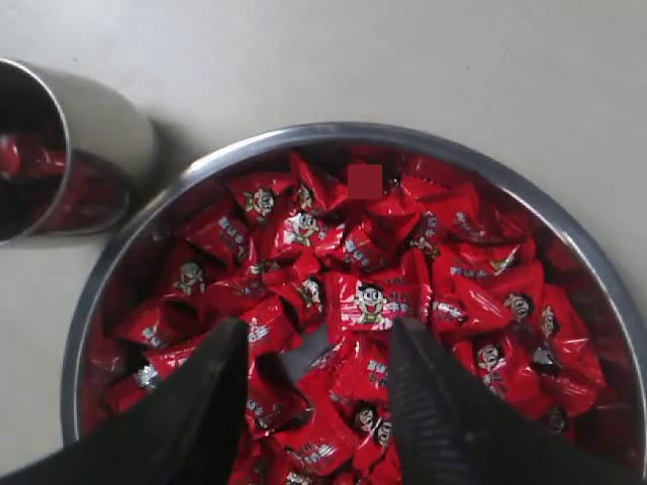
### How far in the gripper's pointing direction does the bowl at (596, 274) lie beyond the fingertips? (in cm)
6.0 cm along the approach axis.

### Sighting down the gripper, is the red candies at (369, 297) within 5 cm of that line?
Yes.

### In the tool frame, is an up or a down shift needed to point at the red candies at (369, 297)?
You'd move down.

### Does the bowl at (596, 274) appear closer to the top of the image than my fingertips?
Yes.

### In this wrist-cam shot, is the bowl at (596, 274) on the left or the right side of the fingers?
Going by the photo, right.

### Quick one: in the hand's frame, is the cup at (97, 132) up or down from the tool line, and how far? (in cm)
You'd move 3.9 cm up.

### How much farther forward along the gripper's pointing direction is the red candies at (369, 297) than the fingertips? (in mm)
71 mm.

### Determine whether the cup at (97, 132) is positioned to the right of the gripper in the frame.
No.

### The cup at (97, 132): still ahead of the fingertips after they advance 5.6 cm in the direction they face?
Yes.

